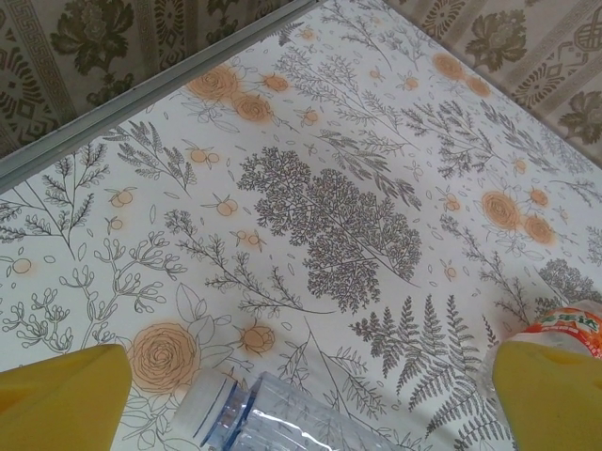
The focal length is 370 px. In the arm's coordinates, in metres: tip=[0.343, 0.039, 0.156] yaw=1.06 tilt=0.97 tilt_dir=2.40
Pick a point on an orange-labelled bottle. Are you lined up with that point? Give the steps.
Orange-labelled bottle: at (564, 324)
Where the gripper would land if lowered straight down: (247, 388)
Gap right in the picture ~ 0.209 m
Gap up in the picture ~ 0.039 m
Picture right, in the arm's axes = (cos(yaw), sin(yaw)) = (cos(1.06), sin(1.06)) = (0.489, 0.872)
Picture up, in the arm's axes = (-sin(yaw), cos(yaw)) = (-0.872, 0.489)
Move = gap right * picture right + gap up * picture up = 0.209 * (0.489, 0.872) + 0.039 * (-0.872, 0.489) = (0.068, 0.201) m
Target = tip + move = (0.343, 0.039) + (0.068, 0.201) = (0.411, 0.240) m
Length of the move = sqrt(0.068**2 + 0.201**2) = 0.212 m
Lined up (within 0.02 m)? 0.212 >= 0.02, so no
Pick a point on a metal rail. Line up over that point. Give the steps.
Metal rail: at (141, 103)
Where the gripper would land if lowered straight down: (247, 388)
Gap right in the picture ~ -0.092 m
Gap up in the picture ~ 0.214 m
Picture right, in the arm's axes = (cos(yaw), sin(yaw)) = (cos(1.06), sin(1.06)) = (0.489, 0.872)
Picture up, in the arm's axes = (-sin(yaw), cos(yaw)) = (-0.872, 0.489)
Move = gap right * picture right + gap up * picture up = -0.092 * (0.489, 0.872) + 0.214 * (-0.872, 0.489) = (-0.232, 0.024) m
Target = tip + move = (0.343, 0.039) + (-0.232, 0.024) = (0.111, 0.063) m
Length of the move = sqrt((-0.232)**2 + 0.024**2) = 0.233 m
Lined up before the move (within 0.02 m)? 0.233 >= 0.02, so no
